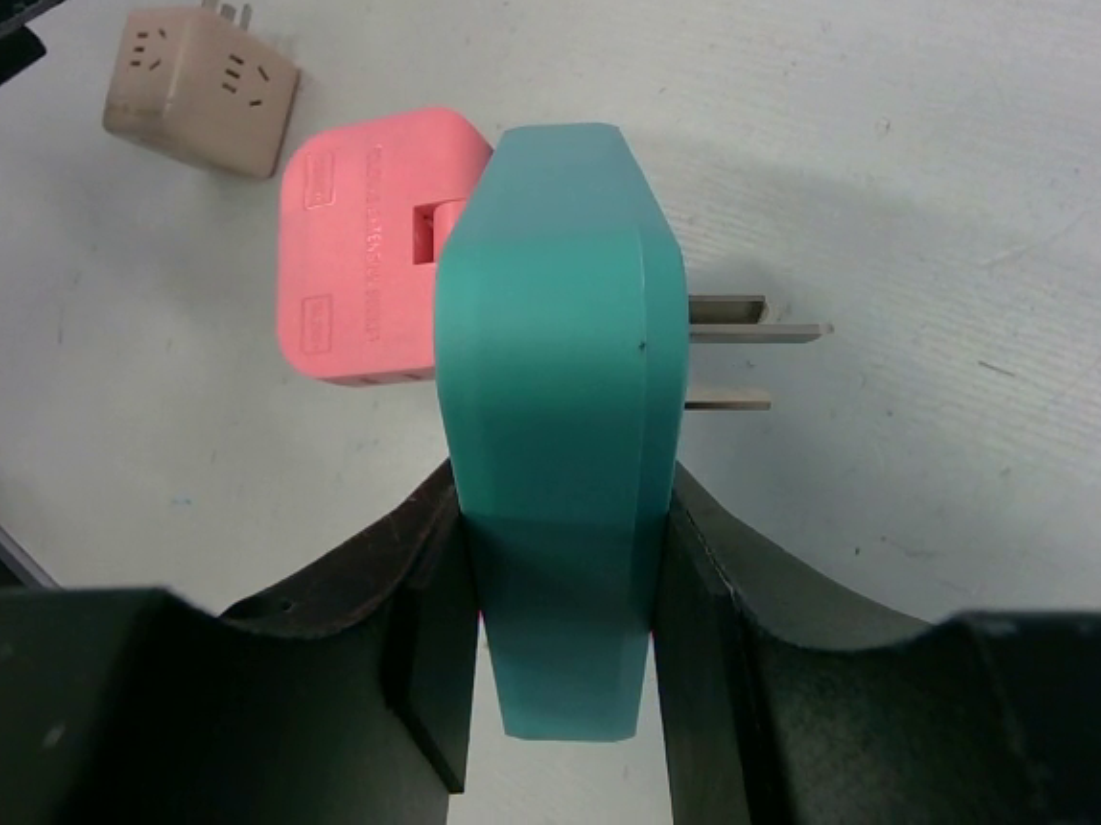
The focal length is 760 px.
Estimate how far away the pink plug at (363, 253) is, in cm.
18.1
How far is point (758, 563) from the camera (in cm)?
8.8
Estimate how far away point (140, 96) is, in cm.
31.6
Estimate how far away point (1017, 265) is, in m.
0.21
